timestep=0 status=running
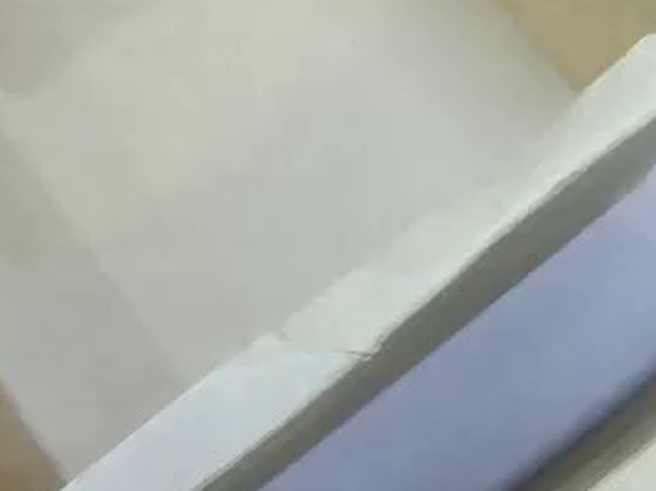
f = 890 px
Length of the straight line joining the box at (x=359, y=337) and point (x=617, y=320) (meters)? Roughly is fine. about 0.11 m
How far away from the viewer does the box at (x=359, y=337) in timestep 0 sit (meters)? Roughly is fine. about 0.16 m
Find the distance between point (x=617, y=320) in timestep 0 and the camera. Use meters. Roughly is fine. about 0.23 m
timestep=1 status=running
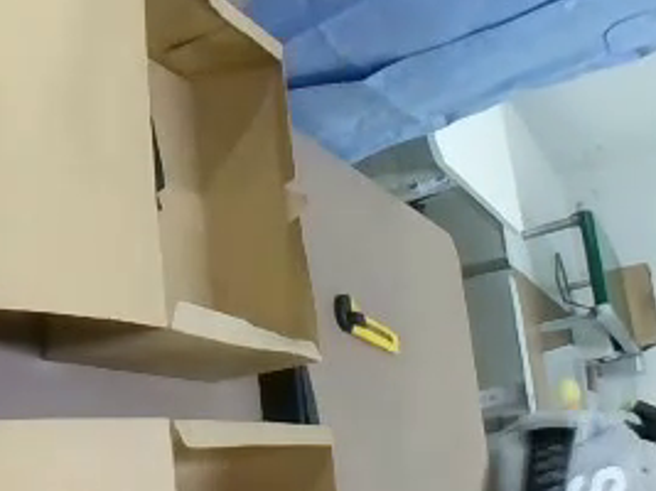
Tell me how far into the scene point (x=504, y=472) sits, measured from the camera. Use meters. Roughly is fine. about 0.47 m
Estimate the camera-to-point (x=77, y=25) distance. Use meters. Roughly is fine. about 0.44 m
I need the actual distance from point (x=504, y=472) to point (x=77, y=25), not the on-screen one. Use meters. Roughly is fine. about 0.33 m
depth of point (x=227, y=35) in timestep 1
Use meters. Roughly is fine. about 0.62 m
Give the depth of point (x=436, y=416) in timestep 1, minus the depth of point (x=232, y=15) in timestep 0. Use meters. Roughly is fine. 0.77 m
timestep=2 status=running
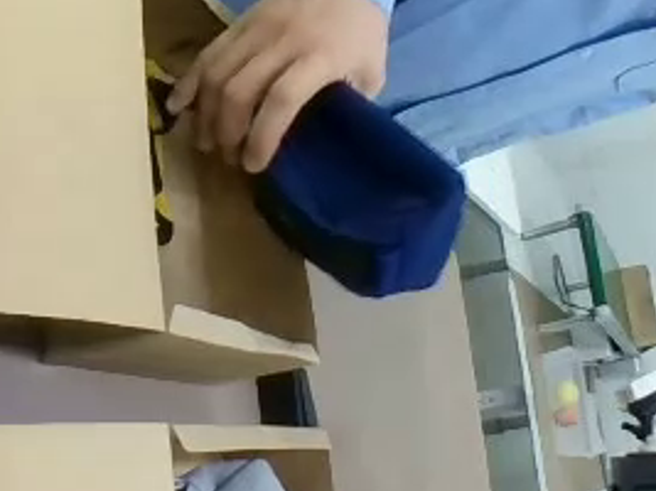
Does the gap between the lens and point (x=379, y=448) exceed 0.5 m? yes
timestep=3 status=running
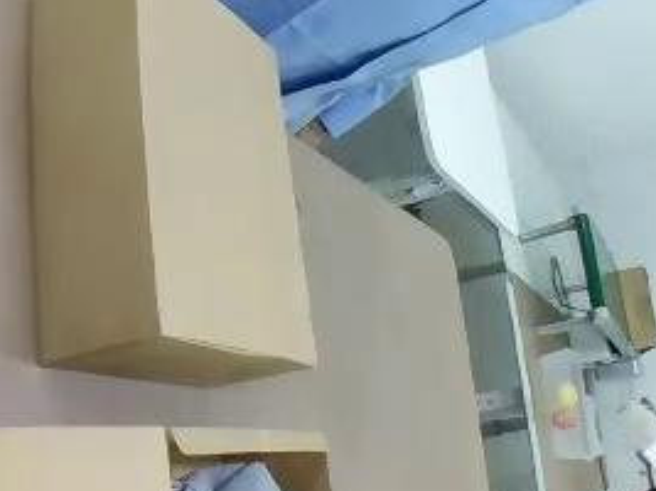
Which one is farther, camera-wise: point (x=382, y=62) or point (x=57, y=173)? point (x=382, y=62)
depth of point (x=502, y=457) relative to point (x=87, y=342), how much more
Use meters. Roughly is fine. about 2.68 m
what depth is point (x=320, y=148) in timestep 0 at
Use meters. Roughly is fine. about 0.25 m
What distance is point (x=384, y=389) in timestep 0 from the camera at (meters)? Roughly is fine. about 0.23 m
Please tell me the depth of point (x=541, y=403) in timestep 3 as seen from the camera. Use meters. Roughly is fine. about 2.09 m
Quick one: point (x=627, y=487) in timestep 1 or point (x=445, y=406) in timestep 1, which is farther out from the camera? point (x=445, y=406) in timestep 1
